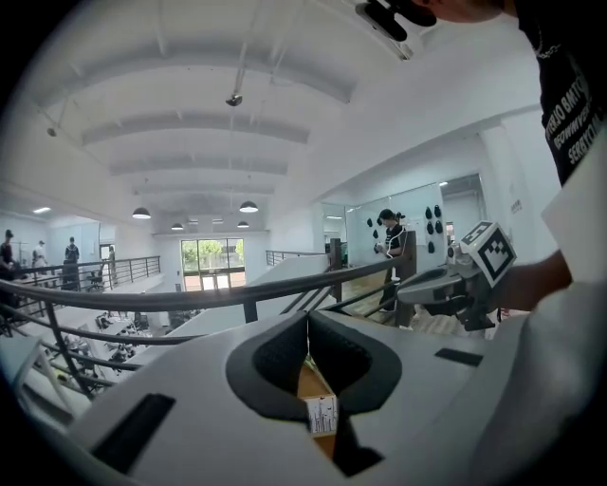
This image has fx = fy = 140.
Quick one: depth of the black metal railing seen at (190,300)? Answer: 0.50 metres
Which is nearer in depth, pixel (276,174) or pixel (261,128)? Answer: pixel (261,128)
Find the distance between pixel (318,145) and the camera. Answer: 2.71 metres
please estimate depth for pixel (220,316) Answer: 1.76 metres
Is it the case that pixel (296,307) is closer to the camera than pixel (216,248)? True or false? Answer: true
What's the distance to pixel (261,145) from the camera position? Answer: 3.13 metres
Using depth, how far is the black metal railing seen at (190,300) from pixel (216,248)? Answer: 6.47 metres
